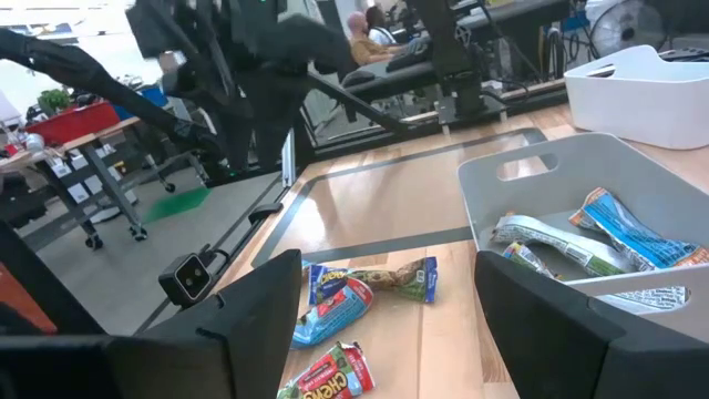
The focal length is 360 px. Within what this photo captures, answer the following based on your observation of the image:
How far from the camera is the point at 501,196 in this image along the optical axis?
371 millimetres

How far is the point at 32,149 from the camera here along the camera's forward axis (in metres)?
2.51

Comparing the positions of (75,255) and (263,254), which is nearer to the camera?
(263,254)

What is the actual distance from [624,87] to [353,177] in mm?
404

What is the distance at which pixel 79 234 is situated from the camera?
3786 millimetres

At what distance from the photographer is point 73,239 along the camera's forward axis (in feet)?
11.99

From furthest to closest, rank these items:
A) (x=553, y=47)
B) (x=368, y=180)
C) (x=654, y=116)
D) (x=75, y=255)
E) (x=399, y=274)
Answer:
(x=75, y=255)
(x=553, y=47)
(x=368, y=180)
(x=654, y=116)
(x=399, y=274)

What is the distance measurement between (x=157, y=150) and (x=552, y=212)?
3.86 m

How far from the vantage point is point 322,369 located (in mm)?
262

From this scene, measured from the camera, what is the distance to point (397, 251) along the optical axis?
0.41m

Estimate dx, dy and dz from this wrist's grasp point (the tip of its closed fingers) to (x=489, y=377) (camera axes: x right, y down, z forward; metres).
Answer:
(0.080, 0.100, 0.133)

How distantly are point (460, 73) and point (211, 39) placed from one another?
20.66 inches

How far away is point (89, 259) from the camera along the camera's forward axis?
9.931 ft

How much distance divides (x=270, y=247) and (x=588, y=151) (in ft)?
1.30

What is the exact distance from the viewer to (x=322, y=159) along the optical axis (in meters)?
0.80

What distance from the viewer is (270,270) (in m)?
0.09

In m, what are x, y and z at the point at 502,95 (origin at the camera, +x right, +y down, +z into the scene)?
(0.293, -0.210, 0.713)

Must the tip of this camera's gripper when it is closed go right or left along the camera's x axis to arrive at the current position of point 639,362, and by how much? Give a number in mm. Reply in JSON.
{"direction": "right", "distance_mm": 31}

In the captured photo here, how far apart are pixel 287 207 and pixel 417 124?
0.31 m

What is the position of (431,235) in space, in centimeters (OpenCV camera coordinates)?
(8.8, 3.9, 41.3)

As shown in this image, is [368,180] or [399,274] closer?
[399,274]

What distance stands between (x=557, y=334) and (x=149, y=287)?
102.19 inches

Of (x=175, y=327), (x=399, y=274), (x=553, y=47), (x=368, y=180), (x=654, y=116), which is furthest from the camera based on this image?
(x=553, y=47)

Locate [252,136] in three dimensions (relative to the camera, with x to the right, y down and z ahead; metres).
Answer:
(-0.097, -0.061, 0.341)

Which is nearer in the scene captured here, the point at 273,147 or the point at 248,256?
the point at 273,147

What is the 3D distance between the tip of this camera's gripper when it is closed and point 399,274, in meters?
0.23

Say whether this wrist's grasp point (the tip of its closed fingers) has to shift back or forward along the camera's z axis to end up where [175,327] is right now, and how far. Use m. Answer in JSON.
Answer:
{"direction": "back", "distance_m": 0.048}
